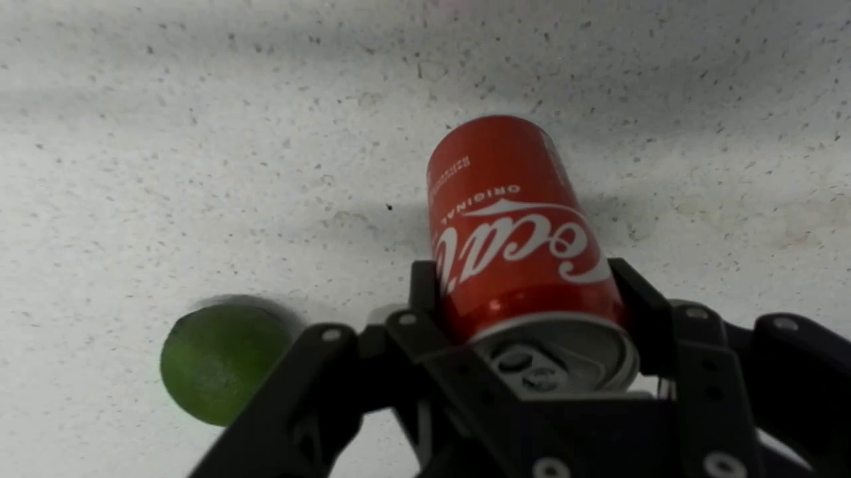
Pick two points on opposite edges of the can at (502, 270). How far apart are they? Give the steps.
Real span ~ 4.9 cm
Opposite edges: (440, 294), (594, 237)
Span in pixels = sqrt((594 - 440)**2 + (294 - 237)**2) = 164 px
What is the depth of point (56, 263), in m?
0.237
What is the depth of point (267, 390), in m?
0.098
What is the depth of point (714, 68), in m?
0.194
